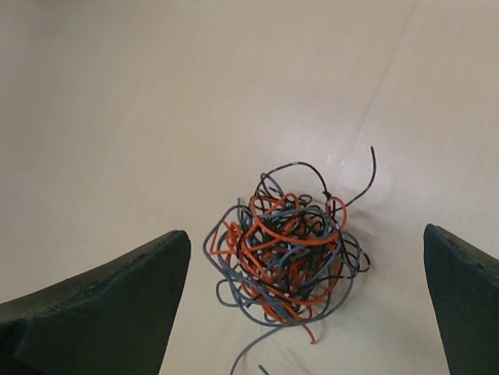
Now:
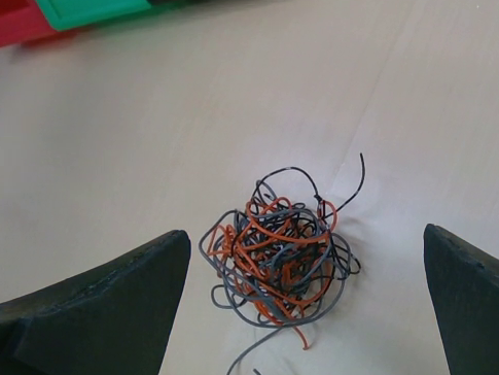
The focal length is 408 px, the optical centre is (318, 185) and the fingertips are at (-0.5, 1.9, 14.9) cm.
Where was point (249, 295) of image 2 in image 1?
[256, 298]
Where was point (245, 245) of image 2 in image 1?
[251, 245]
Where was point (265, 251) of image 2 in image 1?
[272, 251]
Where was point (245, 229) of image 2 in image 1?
[250, 229]
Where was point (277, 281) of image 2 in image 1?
[284, 279]
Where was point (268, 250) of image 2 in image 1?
[274, 250]
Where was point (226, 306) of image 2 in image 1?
[232, 304]
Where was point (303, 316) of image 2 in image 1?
[311, 315]
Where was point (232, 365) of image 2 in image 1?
[238, 356]
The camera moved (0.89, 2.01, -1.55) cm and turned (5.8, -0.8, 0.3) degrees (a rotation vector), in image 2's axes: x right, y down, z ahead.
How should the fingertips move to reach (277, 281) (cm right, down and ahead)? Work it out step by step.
In image 1: (284, 279)
Lens distortion: small
Corrected for the turn = (284, 279) rotated by (-5.8, 0.8, -0.3) degrees = (289, 324)
Shift in y = 324 - 281 = 43 px
Pixels from centre = 324 - 185 = 139 px
Depth = (focal length × move down - pixels from centre × move ahead) / shift = (408 × 2.01 - 139 × (-1.55)) / 43 = (820.08 - (-215.45)) / 43 = 1035.53 / 43 = 24.1 cm
Right of the camera = (x - centre x) × depth / focal length = (277 - 318) × 24.1 / 408 = -2.4 cm
Down from the camera = (y - centre y) × depth / focal length = (281 - 185) × 24.1 / 408 = 5.7 cm
From the fingertips = (right, down, depth) - fingertips = (-2.4, 5.7, 24.1) - (-0.5, 1.9, 14.9) = (-1.9, 3.8, 9.2) cm
Between the fingers? no
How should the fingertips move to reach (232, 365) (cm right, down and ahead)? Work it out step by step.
In image 1: (238, 356)
Lens distortion: small
Corrected for the turn = (238, 356) rotated by (-5.8, 0.8, -0.3) degrees = (241, 407)
Shift in y = 407 - 365 = 42 px
Pixels from centre = 407 - 185 = 222 px
Depth = (focal length × move down - pixels from centre × move ahead) / shift = (408 × 2.01 - 222 × (-1.55)) / 42 = (820.08 - (-344.1)) / 42 = 1164.18 / 42 = 27.7 cm
Right of the camera = (x - centre x) × depth / focal length = (232 - 318) × 27.7 / 408 = -5.8 cm
Down from the camera = (y - centre y) × depth / focal length = (365 - 185) × 27.7 / 408 = 12.2 cm
From the fingertips = (right, down, depth) - fingertips = (-5.8, 12.2, 27.7) - (-0.5, 1.9, 14.9) = (-5.3, 10.3, 12.8) cm
Between the fingers? no
